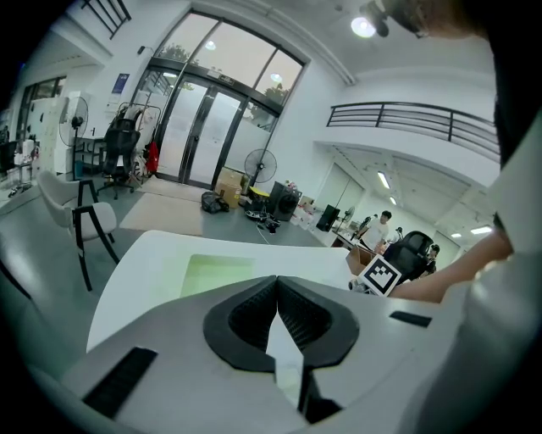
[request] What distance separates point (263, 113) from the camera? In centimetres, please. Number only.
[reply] 275.0
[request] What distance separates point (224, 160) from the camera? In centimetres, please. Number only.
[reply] 289.1
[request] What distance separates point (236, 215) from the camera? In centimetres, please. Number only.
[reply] 242.5
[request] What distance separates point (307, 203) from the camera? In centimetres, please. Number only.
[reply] 432.8
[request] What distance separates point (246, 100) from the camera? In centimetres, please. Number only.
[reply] 240.4
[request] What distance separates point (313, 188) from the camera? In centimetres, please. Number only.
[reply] 426.5
